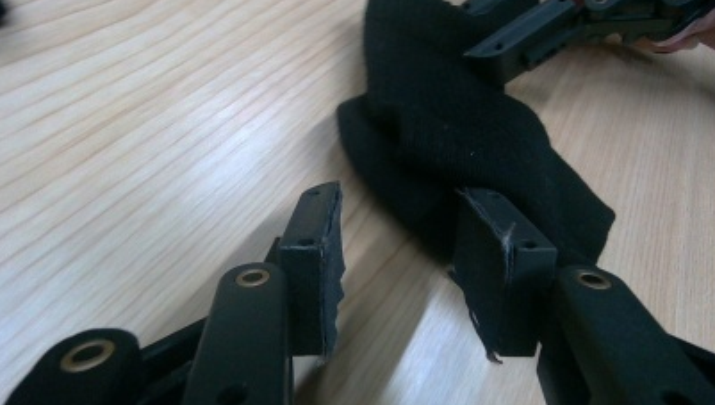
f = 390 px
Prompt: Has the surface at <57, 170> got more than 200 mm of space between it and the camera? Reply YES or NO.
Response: NO

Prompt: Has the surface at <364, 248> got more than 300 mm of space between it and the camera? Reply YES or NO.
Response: NO

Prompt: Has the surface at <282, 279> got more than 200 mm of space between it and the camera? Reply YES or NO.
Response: NO

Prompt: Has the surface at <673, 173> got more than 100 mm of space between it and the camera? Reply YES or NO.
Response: YES

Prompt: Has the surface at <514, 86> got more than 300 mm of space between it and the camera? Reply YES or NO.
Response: NO

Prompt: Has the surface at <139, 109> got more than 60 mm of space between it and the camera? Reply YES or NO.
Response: YES

